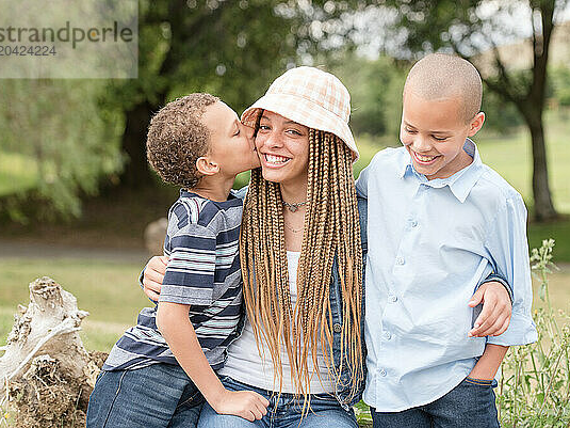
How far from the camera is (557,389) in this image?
8.76 feet

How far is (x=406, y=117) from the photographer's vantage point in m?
2.00

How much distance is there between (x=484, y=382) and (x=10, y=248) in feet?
39.8

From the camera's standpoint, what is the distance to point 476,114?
2.01m

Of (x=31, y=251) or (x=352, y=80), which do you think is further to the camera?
(x=352, y=80)

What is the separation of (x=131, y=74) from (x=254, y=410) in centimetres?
1072

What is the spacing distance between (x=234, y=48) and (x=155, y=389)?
10.5m

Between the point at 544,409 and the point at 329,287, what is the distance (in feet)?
3.32

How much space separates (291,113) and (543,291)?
121 cm

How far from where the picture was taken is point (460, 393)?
211 cm

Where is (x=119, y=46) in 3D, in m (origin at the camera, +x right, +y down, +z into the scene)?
(-2.61, -2.64, 12.12)

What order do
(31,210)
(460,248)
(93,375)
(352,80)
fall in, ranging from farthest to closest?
(352,80)
(31,210)
(93,375)
(460,248)

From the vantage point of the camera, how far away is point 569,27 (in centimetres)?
1291

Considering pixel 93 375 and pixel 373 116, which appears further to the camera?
pixel 373 116

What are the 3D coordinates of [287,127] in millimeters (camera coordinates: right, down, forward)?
(6, -256, 2270)

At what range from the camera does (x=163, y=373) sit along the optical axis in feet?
7.30

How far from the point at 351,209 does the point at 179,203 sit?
19.8 inches

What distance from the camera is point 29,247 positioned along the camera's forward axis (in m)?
13.2

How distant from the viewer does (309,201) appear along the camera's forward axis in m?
2.26

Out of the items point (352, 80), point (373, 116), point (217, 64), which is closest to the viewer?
point (217, 64)

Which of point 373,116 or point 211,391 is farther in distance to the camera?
point 373,116

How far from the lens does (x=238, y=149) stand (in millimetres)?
2268

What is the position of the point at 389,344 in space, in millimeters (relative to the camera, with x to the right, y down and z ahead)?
(293, 365, 2146)
